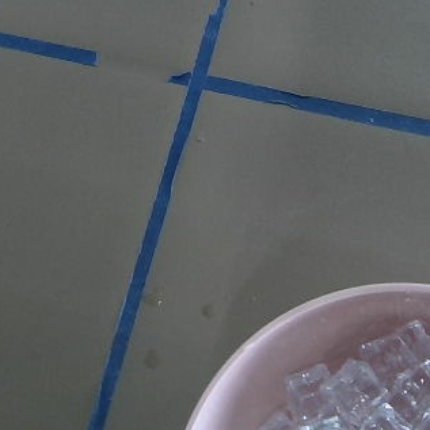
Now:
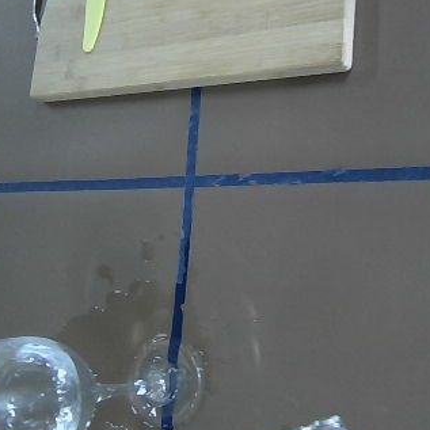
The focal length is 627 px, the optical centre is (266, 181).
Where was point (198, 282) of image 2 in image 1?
out of view
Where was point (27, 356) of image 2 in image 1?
out of view
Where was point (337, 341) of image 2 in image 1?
out of view
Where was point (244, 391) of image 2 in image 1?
out of view
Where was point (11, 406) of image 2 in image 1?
out of view
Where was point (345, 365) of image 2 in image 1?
out of view
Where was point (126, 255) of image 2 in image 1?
out of view
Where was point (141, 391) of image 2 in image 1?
out of view
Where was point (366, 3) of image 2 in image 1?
out of view
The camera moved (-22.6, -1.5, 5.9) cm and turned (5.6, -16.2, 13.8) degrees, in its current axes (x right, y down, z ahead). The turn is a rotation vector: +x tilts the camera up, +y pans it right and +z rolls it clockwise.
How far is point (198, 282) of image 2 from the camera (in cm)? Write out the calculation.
Same point in image 1: out of view, so can't triangulate
Estimated depth ≈ 50.5 cm
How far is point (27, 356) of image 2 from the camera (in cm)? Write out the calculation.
Same point in image 1: out of view, so can't triangulate
Estimated depth ≈ 36.0 cm
